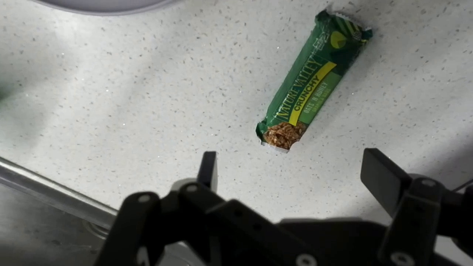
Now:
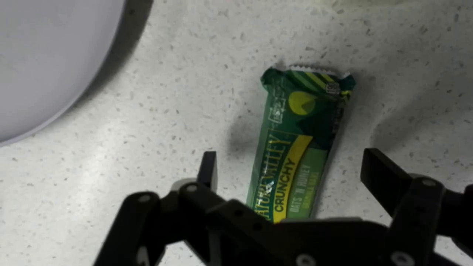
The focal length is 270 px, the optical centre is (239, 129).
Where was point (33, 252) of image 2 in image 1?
[94, 108]
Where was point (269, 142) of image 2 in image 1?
[308, 61]
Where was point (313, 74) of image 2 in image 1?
[349, 22]
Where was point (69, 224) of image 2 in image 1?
[131, 92]
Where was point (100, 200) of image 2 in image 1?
[163, 78]
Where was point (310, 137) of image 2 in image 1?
[335, 64]
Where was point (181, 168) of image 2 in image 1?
[232, 68]
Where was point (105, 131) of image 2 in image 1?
[186, 25]
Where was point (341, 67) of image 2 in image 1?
[366, 22]
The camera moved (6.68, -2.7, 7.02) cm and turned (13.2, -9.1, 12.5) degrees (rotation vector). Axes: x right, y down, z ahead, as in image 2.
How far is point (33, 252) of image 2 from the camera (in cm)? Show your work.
Same point in image 1: (94, 108)
Lens distortion: small
Corrected for the turn = (94, 108) rotated by (-13.2, 9.1, -12.5) degrees = (148, 196)
Shift in x = 148 - 33 = 115 px
Pixels from centre = 148 - 239 = -91 px
Depth = (focal length × move right - pixels from centre × move ahead) / shift = (270 × 6.68 - (-91) × 7.02) / 115 = (1803.6 - (-638.82)) / 115 = 2442.42 / 115 = 21.2 cm
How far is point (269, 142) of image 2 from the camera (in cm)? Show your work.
Same point in image 1: (308, 61)
Lens distortion: small
Corrected for the turn = (308, 61) rotated by (-13.2, 9.1, -12.5) degrees = (342, 104)
Shift in x = 342 - 269 = 73 px
Pixels from centre = 342 - 239 = 103 px
Depth = (focal length × move right - pixels from centre × move ahead) / shift = (270 × 6.68 - 103 × 7.02) / 73 = (1803.6 - 723.06) / 73 = 1080.54 / 73 = 14.8 cm
